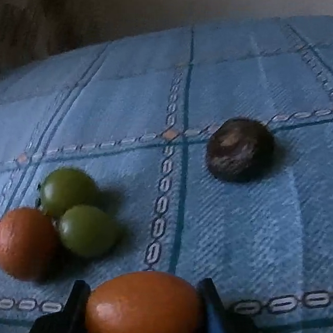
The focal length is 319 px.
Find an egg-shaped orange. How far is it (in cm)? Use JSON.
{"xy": [144, 316], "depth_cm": 9.5}
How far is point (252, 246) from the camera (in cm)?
14.6
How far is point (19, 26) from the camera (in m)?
0.675
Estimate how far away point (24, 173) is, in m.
0.240
